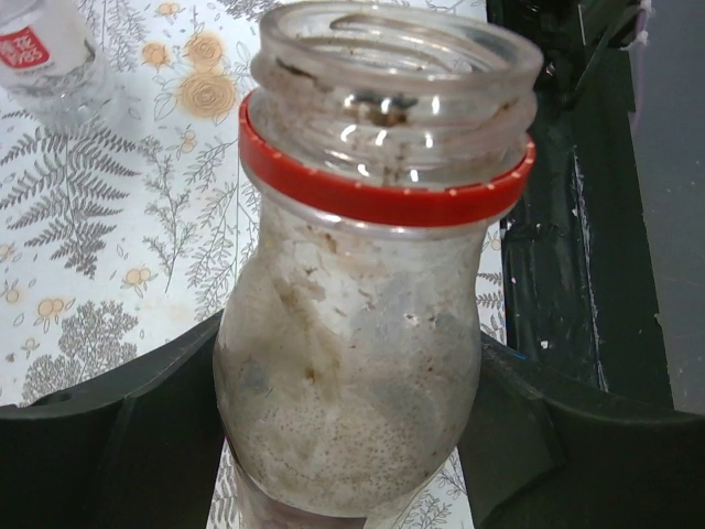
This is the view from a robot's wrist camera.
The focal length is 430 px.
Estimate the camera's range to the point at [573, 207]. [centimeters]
Around 35 centimeters
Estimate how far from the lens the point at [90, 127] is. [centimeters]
Around 32 centimeters
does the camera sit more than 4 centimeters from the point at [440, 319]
Yep
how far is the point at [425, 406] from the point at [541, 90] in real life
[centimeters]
Around 38 centimeters
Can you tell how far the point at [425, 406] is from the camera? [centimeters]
Around 8 centimeters
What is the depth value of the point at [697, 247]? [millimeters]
Around 351 millimeters
